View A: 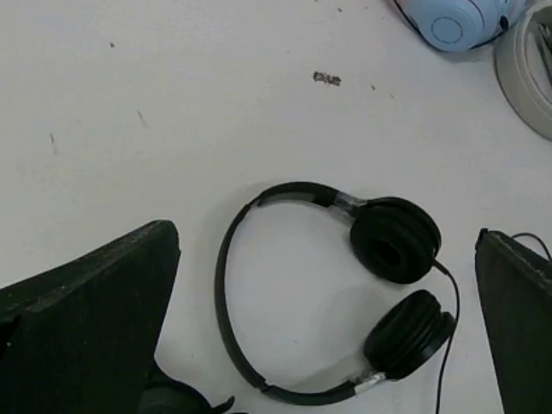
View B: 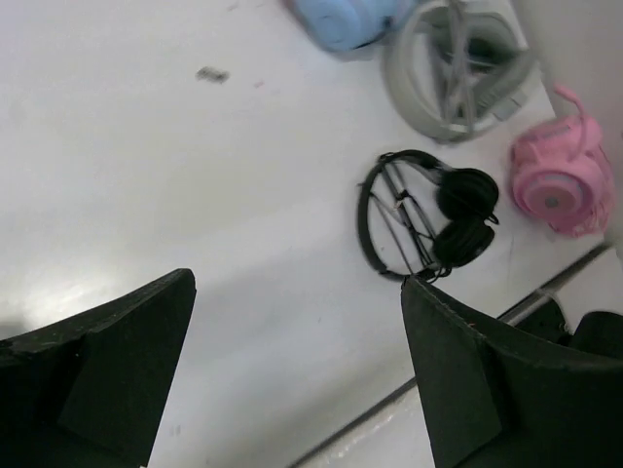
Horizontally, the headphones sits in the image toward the right.
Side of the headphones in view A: right.
